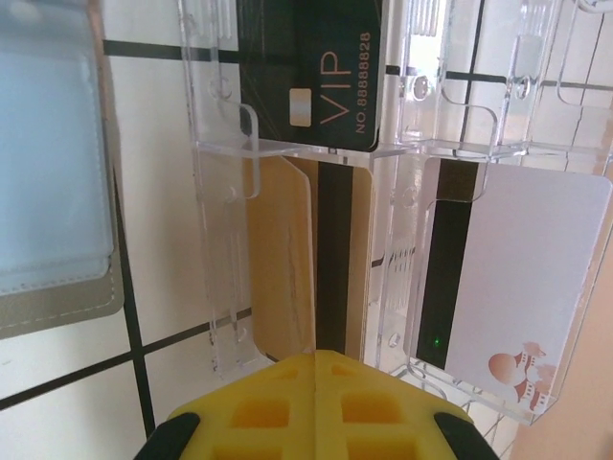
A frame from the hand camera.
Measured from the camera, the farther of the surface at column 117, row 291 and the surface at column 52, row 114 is the surface at column 117, row 291.
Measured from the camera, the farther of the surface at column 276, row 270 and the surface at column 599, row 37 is the surface at column 599, row 37.
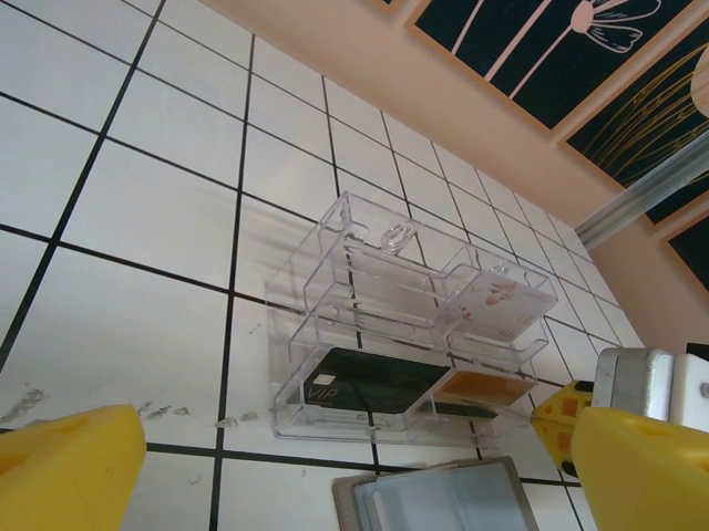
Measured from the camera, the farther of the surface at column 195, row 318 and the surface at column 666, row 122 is the surface at column 666, row 122.
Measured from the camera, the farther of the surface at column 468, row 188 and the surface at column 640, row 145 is the surface at column 640, row 145.
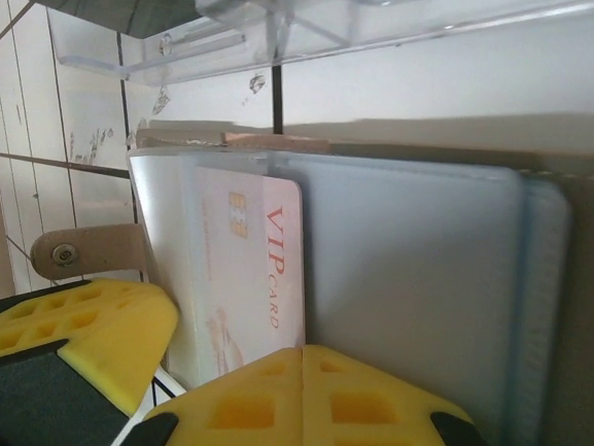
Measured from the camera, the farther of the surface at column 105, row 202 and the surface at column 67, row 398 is the surface at column 105, row 202.
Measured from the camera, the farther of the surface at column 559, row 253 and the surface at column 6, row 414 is the surface at column 6, row 414.
